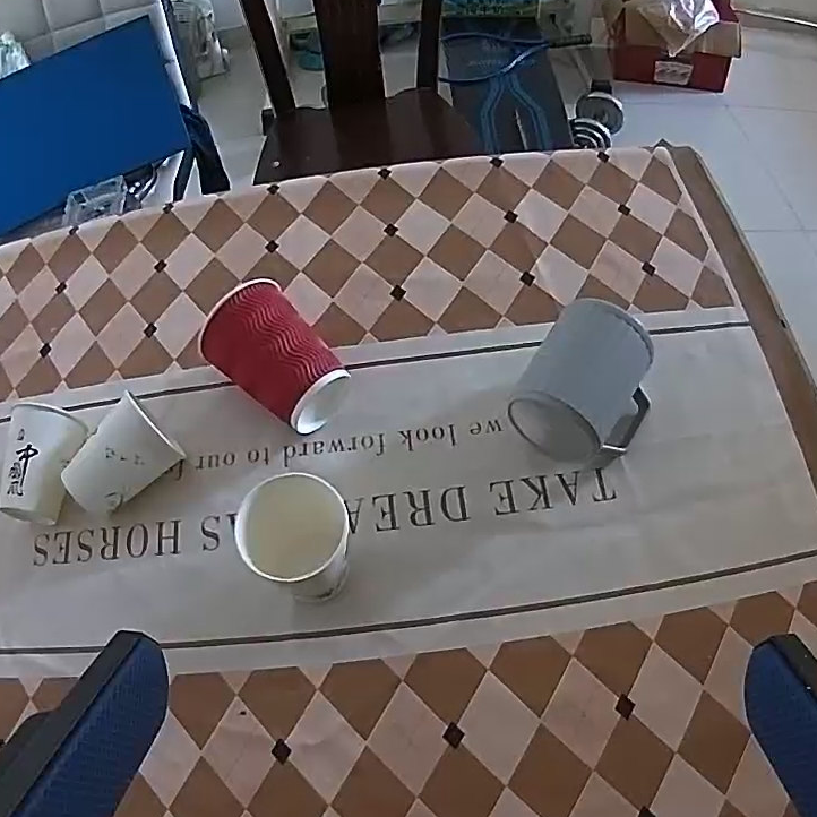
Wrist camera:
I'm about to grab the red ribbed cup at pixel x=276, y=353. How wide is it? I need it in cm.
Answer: Approximately 7.8 centimetres.
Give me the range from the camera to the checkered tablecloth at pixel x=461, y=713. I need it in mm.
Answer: Approximately 472 millimetres.
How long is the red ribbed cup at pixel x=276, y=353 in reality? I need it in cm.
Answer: Approximately 13.6 centimetres.
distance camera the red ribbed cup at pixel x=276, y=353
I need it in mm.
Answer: Approximately 538 millimetres.
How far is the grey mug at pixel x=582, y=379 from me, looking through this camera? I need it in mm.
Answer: Approximately 511 millimetres.
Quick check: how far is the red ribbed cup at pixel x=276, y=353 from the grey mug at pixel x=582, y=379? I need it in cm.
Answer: Approximately 23.8 centimetres.
